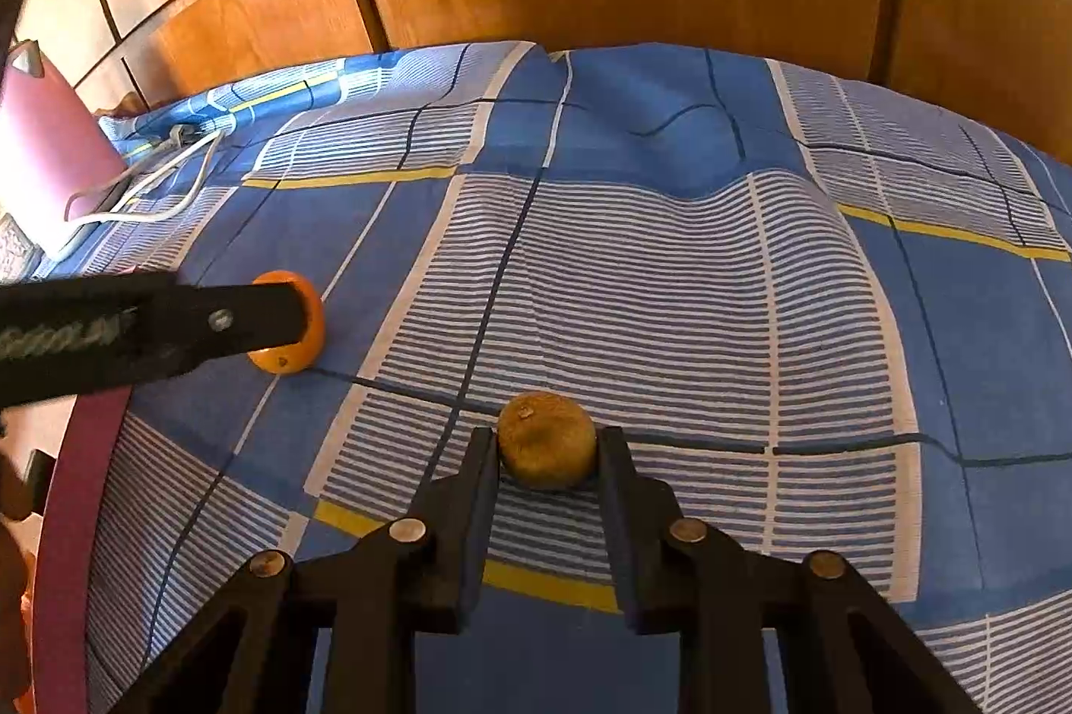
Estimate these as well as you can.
If I'm looking into the lens and want the orange located at [279, 361] moved next to the small pale round fruit located at [545, 432], do I move it to my right or left?

Left

Looking from the camera, where would a wedge on the orange located at [279, 361] stop it from drifting sideways into the small pale round fruit located at [545, 432], right or left?

Right

